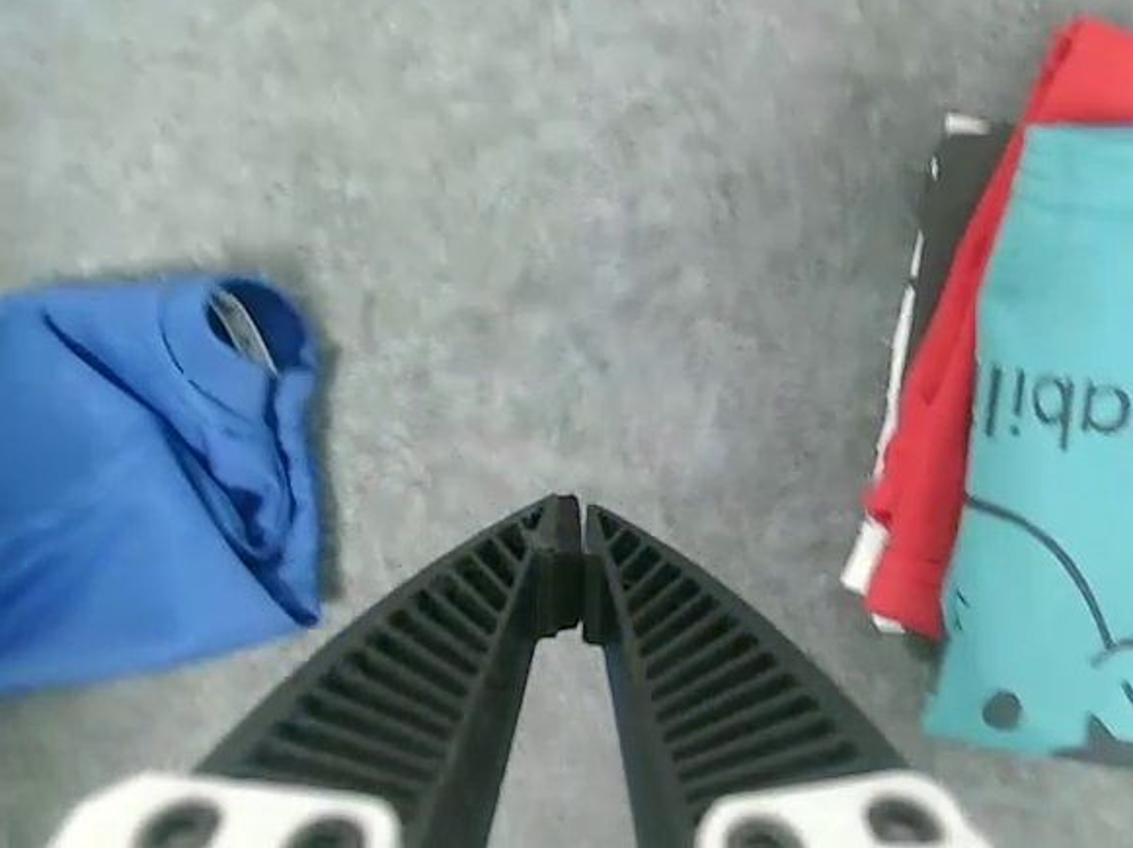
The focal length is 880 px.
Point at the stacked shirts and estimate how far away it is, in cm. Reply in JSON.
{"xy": [1087, 441], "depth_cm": 22.6}
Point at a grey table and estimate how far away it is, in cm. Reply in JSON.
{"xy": [582, 149], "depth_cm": 30.3}
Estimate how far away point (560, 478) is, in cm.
29.5
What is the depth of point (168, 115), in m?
0.309
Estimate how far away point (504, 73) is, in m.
0.306
